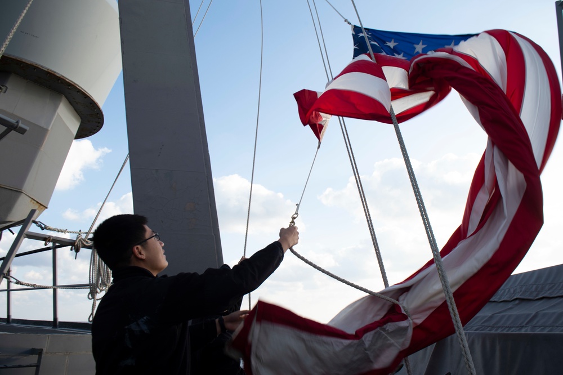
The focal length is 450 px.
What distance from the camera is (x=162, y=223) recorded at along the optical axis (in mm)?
2559

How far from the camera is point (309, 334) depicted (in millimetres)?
2111

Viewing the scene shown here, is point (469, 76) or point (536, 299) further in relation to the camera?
point (536, 299)

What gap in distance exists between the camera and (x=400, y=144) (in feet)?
7.93

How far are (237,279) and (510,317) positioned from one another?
4.11 metres

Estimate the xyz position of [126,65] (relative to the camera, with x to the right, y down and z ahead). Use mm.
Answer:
(-1045, -821, 3035)

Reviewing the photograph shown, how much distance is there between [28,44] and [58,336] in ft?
15.6

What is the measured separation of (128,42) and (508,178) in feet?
8.47

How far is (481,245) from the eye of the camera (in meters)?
2.46

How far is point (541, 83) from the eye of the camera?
3115 millimetres

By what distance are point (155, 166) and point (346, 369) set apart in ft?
5.15

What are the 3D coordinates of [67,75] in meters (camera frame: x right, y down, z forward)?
(-3.25, -1.70, 6.82)

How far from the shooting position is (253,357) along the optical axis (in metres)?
2.00

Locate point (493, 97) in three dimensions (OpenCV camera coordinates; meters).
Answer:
(1.25, -0.53, 2.66)

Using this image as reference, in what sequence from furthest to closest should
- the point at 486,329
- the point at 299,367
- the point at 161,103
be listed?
the point at 486,329, the point at 161,103, the point at 299,367

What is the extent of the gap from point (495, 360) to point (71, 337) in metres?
3.61

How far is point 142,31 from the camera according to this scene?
3205 millimetres

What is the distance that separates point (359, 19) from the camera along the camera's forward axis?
370 centimetres

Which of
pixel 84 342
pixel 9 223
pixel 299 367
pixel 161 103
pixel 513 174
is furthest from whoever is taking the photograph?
pixel 9 223

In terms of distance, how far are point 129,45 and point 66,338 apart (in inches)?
89.5

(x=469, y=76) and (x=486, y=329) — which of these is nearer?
(x=469, y=76)

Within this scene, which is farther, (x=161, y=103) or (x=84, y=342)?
(x=84, y=342)

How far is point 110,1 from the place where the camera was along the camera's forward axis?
777cm
